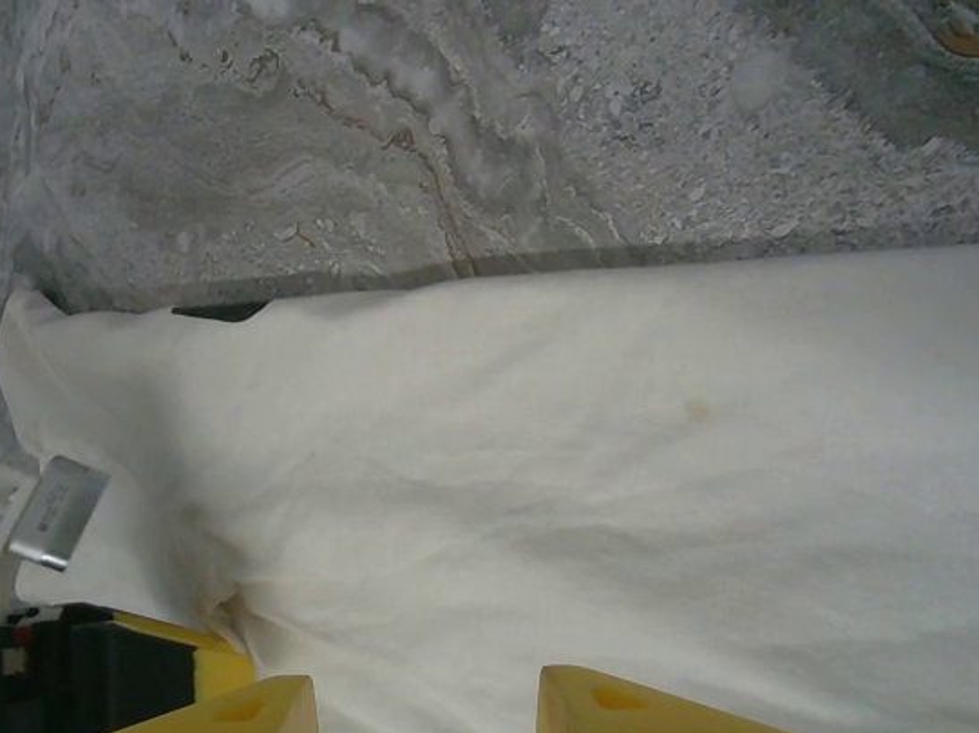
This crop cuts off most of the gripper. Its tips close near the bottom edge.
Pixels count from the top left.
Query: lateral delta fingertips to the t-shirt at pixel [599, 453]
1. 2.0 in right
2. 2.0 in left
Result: 1. 2.0 in right
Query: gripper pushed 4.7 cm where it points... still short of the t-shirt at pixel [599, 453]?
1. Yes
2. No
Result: 1. Yes
